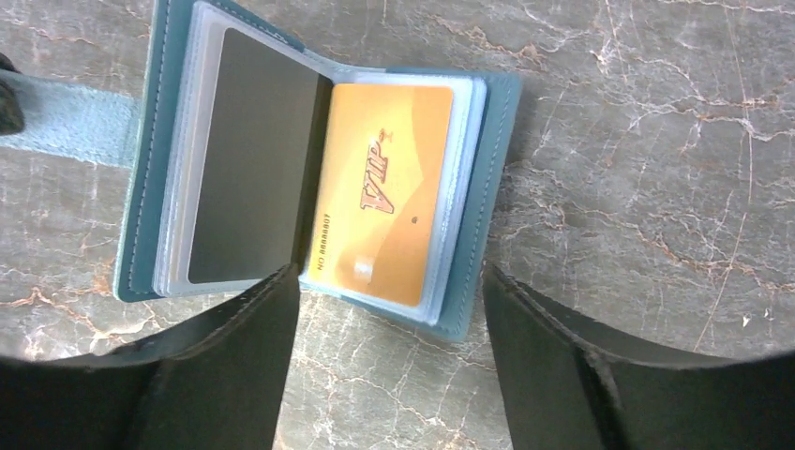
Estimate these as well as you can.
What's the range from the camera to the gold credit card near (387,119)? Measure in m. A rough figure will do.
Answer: 0.16 m
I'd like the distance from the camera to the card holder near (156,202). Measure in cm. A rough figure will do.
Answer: 12 cm
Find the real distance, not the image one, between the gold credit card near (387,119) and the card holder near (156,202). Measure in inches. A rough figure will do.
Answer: 3 in
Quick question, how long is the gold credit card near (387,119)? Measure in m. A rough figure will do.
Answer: 0.08 m
